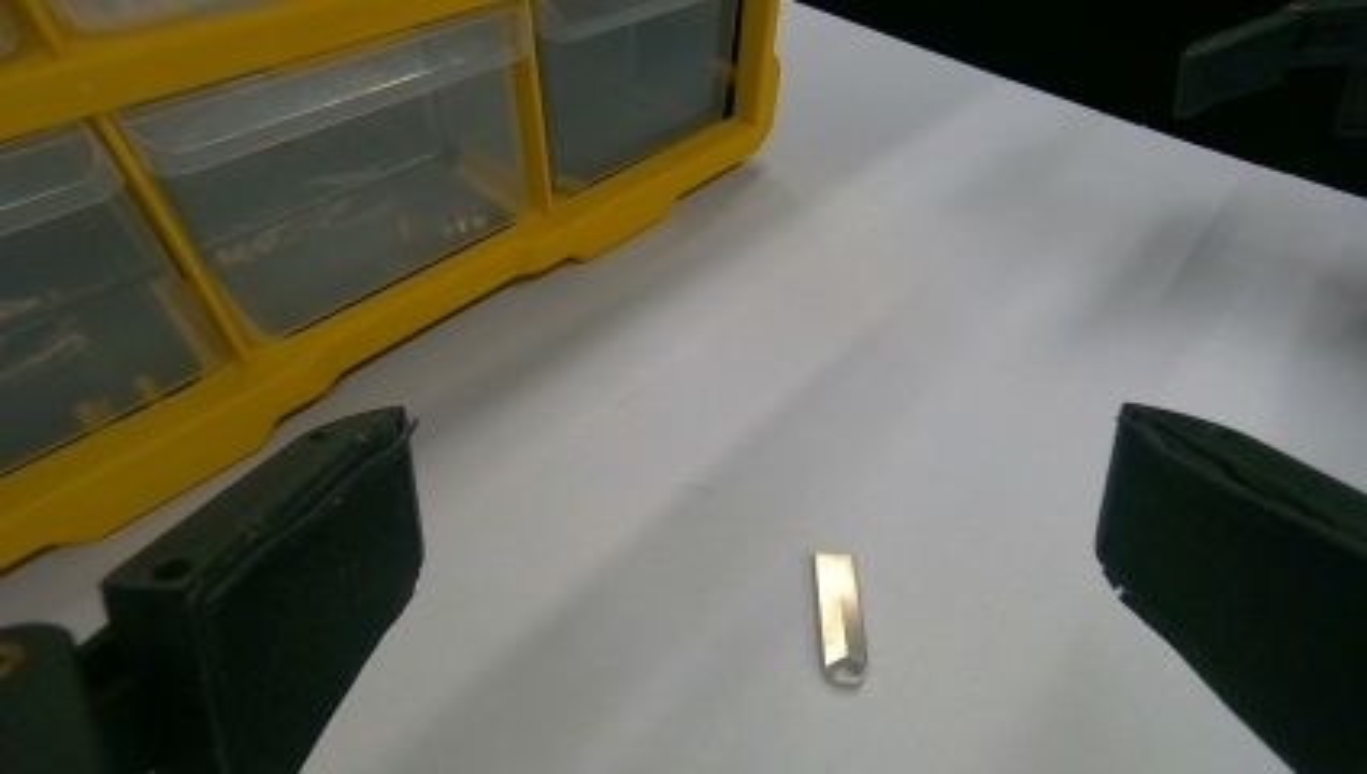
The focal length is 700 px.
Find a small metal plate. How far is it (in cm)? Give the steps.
Pixel: (836, 585)
Opposite edges: (835, 557), (847, 686)
Size in the image = sqrt((847 - 835)^2 + (686 - 557)^2) = 130 px
Physical size: about 3.6 cm
Depth = focal length * physical size / size in the image = 700 * 3.6 / 130 = 19.4 cm
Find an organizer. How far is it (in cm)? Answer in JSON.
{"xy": [298, 169], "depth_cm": 20.2}
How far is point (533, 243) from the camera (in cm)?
27.3
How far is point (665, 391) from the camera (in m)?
0.25
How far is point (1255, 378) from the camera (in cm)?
27.0
